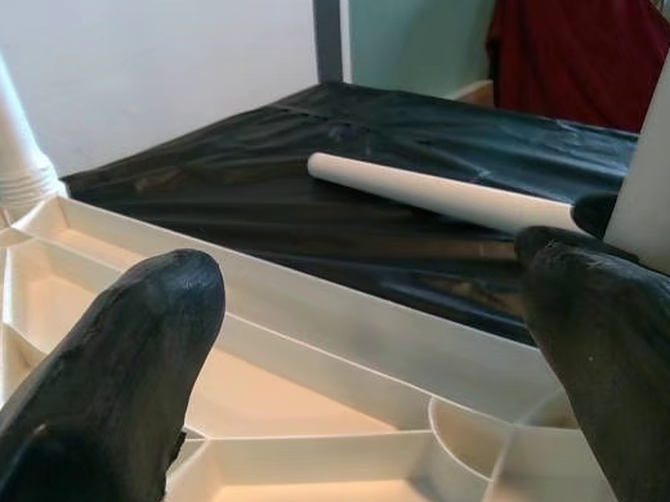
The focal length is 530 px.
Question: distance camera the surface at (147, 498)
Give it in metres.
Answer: 0.070

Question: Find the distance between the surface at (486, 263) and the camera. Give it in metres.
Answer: 0.399

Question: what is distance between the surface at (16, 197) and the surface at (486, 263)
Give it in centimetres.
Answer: 35.8

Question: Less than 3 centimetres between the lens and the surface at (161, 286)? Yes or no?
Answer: No.

